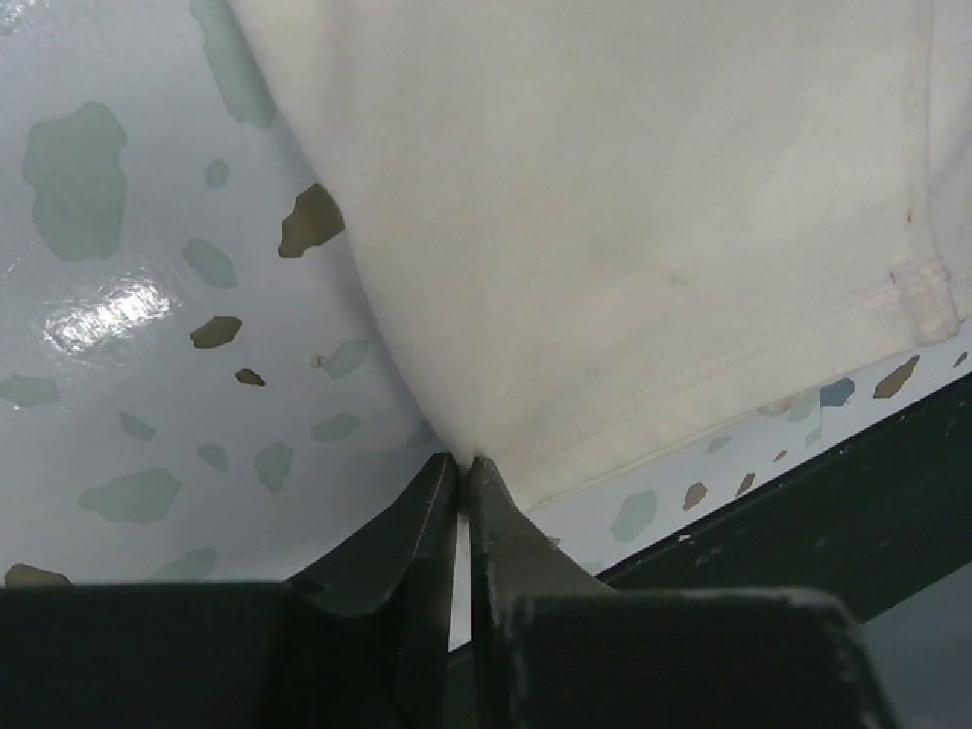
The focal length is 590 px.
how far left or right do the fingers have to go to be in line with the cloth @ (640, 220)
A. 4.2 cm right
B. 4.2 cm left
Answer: A
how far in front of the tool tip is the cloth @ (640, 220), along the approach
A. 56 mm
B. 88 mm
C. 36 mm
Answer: C
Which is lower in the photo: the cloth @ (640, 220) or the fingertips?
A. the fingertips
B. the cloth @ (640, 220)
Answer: A
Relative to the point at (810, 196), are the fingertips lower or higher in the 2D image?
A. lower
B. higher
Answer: A
